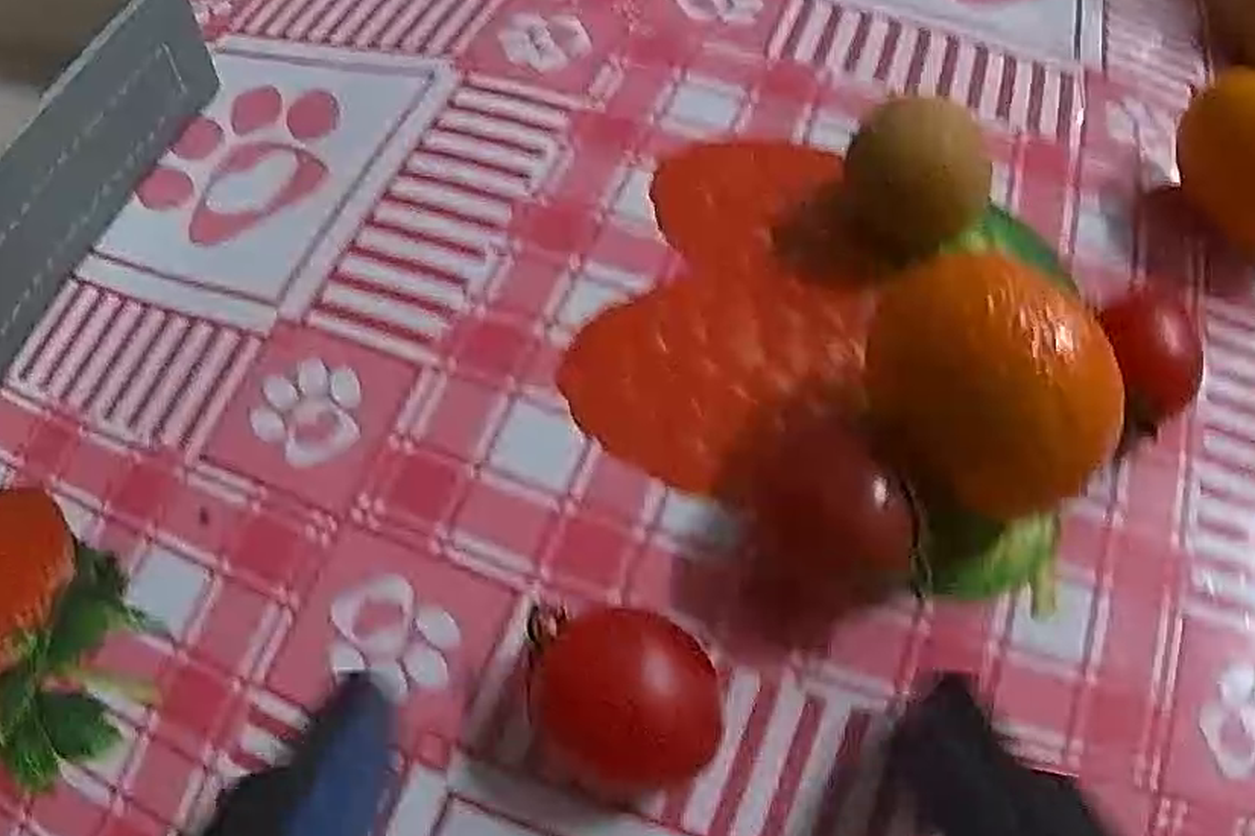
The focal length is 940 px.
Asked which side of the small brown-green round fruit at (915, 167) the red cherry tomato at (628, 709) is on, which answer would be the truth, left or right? left
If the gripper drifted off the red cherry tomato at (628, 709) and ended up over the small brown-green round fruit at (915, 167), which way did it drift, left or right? right
